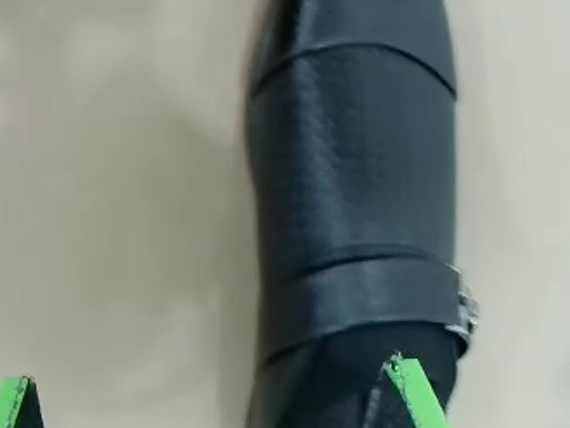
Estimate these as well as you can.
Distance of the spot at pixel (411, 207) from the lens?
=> ~0.213 meters.
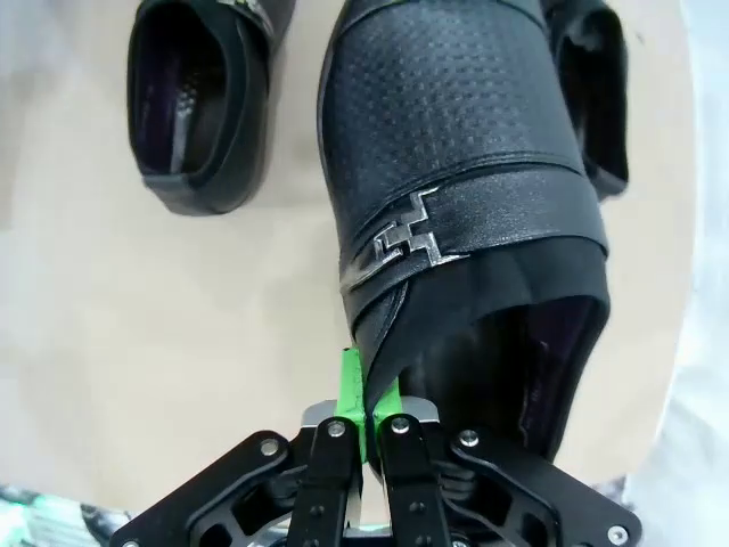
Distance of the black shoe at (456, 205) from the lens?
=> ~0.099 meters.
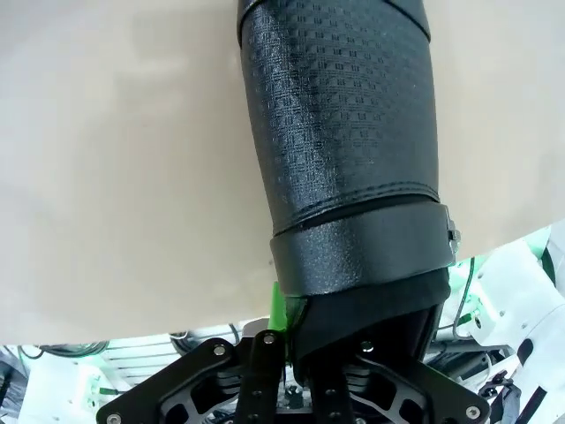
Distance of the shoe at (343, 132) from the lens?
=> ~0.094 meters.
